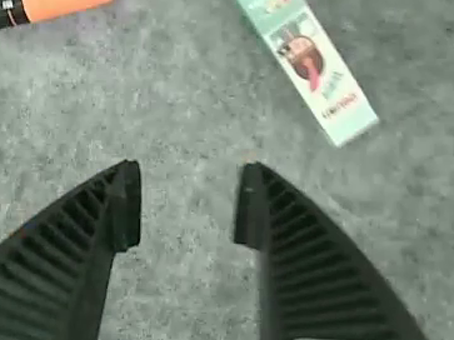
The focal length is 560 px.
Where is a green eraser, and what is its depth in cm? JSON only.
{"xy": [272, 1], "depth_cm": 16.1}
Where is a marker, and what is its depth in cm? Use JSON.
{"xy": [35, 4], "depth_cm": 16.2}
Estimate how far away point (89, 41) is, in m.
0.174
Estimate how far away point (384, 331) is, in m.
0.080
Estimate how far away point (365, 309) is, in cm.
8.5
